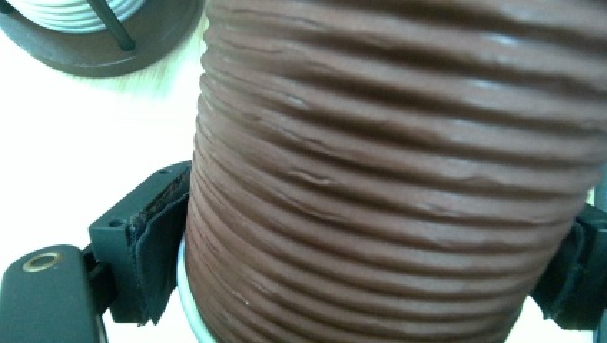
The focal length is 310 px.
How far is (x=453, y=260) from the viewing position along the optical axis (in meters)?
0.05

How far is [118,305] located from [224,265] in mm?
32

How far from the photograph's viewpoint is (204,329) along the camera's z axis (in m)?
0.07

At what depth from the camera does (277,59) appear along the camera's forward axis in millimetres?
46

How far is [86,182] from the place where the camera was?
6.28 inches

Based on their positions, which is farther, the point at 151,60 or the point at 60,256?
the point at 151,60

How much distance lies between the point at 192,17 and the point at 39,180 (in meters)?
0.12

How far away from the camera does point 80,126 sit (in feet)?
0.54

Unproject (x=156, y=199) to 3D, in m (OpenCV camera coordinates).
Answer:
(-0.036, 0.007, 0.075)

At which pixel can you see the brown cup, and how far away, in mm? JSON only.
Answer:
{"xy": [401, 172], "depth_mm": 44}

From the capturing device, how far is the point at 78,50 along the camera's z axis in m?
0.16

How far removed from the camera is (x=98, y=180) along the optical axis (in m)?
0.16

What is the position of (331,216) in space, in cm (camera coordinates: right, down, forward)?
(0.4, 0.7, 4.8)

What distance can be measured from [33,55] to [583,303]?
0.791 feet

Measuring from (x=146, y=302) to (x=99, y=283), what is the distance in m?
0.01

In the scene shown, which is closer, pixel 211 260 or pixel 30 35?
pixel 211 260

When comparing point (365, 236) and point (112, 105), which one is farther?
point (112, 105)

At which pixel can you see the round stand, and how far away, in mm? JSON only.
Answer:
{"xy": [100, 43], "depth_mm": 163}

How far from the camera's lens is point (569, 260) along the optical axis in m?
0.07
